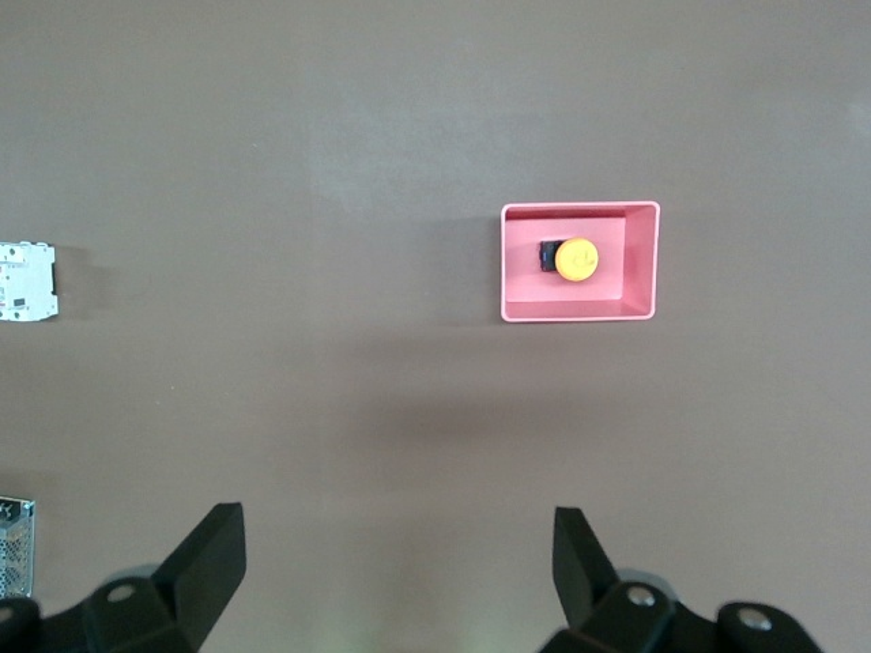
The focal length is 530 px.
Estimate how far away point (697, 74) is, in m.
0.519
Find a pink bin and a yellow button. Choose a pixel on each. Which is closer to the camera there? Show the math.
Pink bin: pixel (621, 230), depth ≈ 54.5 cm
Yellow button: pixel (576, 255), depth ≈ 47.2 cm
Comparison: 47.2 < 54.5
Answer: yellow button
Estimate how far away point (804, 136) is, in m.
0.528
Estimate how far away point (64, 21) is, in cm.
51.9
